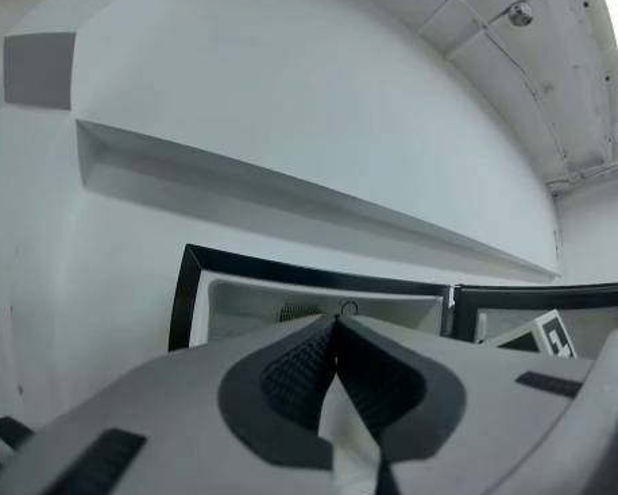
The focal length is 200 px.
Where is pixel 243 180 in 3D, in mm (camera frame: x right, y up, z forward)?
(-207, 205, 600)

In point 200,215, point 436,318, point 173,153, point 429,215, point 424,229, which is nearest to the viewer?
point 436,318

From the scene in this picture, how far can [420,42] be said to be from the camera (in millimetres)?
920

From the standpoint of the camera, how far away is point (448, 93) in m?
0.945

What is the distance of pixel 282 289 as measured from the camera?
0.758ft

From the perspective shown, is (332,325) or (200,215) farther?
(200,215)

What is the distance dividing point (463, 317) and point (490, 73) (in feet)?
7.498

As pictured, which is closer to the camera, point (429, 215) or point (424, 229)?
point (429, 215)

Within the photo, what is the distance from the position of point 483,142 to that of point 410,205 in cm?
116.5

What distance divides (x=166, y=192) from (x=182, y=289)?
50.8 cm

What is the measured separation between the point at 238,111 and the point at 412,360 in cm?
62.8

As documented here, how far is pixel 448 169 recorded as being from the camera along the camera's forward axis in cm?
81.8

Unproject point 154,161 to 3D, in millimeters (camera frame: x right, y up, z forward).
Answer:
(-486, 249, 521)

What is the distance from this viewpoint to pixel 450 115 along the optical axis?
0.900 meters

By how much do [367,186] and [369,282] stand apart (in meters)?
0.434

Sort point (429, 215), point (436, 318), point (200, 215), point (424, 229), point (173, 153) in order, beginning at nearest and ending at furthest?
point (436, 318) < point (173, 153) < point (200, 215) < point (429, 215) < point (424, 229)

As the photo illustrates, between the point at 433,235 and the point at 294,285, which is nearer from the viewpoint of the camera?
the point at 294,285

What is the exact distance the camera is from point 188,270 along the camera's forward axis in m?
0.190

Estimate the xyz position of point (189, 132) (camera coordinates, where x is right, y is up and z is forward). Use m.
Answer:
(-0.308, 0.277, 0.429)

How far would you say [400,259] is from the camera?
0.845m

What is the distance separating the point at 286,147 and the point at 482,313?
0.577 metres

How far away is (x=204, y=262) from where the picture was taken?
19.8cm

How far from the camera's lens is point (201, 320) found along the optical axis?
0.199 metres
